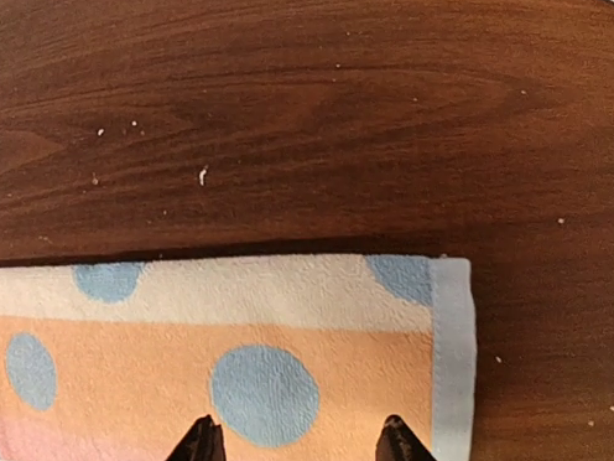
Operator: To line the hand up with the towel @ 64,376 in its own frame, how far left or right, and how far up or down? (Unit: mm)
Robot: 118 millimeters left and 62 millimeters down
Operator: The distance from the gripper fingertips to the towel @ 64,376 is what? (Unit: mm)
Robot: 150 millimeters
